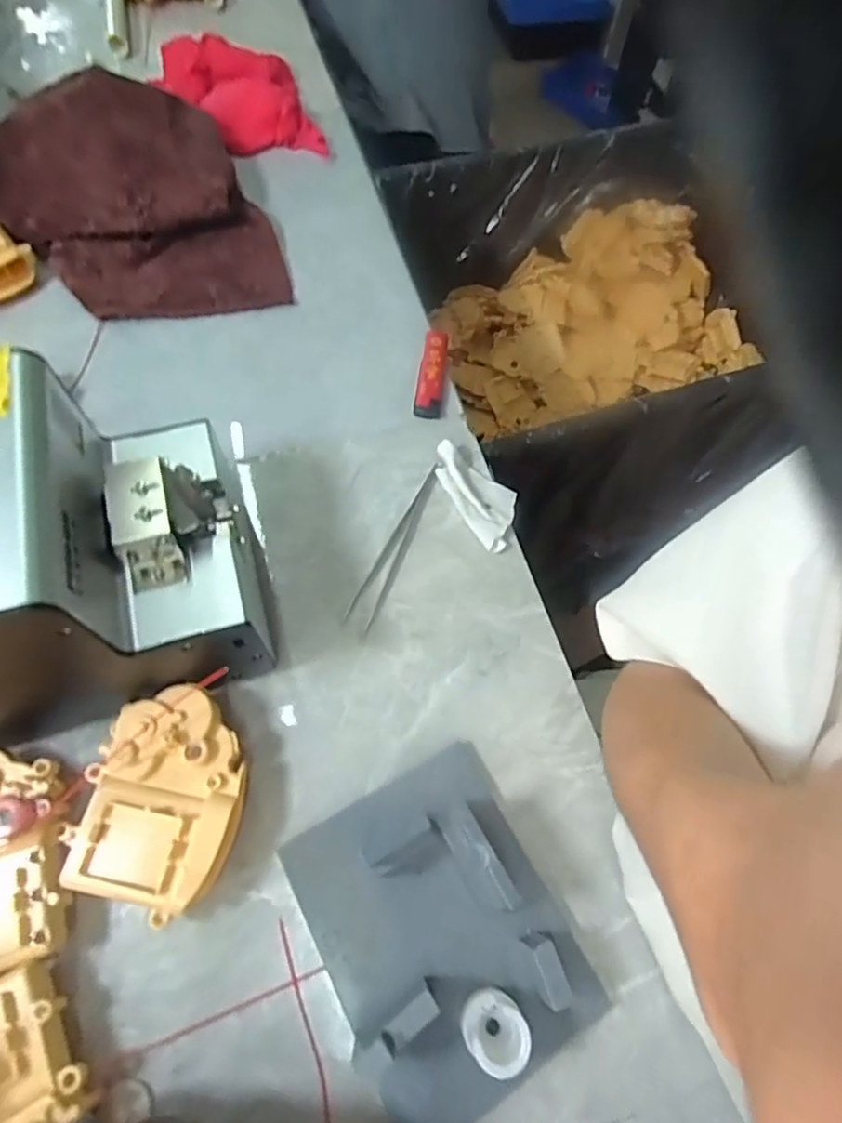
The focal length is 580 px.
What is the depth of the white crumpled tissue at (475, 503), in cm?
39.6
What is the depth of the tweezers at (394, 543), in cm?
38.2
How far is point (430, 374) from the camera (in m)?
0.44
